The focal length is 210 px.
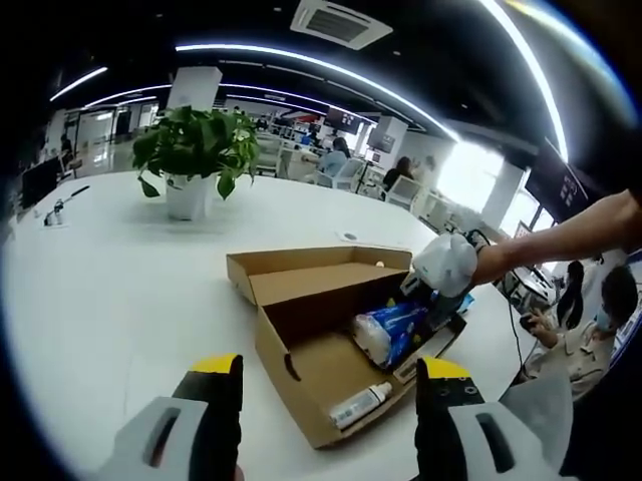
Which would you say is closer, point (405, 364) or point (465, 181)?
point (405, 364)

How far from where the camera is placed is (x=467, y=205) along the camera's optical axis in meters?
4.086

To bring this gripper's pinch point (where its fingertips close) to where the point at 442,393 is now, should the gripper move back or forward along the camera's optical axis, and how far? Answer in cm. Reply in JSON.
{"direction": "back", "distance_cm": 5.9}

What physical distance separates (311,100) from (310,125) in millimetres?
833

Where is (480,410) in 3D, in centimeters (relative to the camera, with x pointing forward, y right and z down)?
(4.7, 5.4, 5.4)

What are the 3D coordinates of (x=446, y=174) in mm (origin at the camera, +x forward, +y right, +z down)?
(4458, 2940, -2183)

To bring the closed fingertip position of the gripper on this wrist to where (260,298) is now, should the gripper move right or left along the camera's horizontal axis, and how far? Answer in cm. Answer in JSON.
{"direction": "left", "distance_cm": 7.9}

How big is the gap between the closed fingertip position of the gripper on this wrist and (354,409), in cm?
13.9

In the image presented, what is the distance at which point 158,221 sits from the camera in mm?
404

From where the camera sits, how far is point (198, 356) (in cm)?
21.2

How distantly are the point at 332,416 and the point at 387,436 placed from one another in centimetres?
9.2

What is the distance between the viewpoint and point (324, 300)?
0.275m

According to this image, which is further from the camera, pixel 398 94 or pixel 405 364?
pixel 398 94

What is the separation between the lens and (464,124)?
3.198 m

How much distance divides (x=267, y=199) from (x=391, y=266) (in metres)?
0.511

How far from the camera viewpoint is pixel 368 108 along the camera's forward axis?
4.957 meters

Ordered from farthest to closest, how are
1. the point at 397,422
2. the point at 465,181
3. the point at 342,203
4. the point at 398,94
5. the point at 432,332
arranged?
1. the point at 465,181
2. the point at 398,94
3. the point at 342,203
4. the point at 432,332
5. the point at 397,422

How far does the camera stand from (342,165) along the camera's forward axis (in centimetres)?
245.2

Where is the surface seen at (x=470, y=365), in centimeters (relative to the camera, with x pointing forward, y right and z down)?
(33.2, 29.4, 21.9)

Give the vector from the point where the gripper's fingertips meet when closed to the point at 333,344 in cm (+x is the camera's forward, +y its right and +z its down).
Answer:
(17.9, 0.7, 7.6)

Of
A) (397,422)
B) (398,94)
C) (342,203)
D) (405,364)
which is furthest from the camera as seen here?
(398,94)

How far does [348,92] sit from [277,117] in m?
2.347

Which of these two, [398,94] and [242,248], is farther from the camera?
[398,94]

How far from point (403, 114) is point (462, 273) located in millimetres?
5954

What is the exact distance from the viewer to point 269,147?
8.857 ft

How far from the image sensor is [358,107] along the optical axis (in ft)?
16.697

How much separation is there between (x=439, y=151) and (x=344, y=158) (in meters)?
3.777
